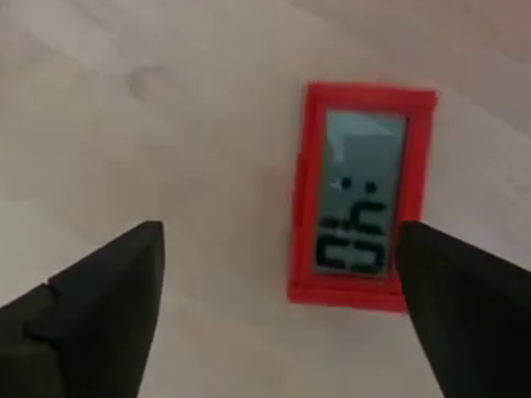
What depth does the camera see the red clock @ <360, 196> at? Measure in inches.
6 inches
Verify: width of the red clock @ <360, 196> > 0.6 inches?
yes
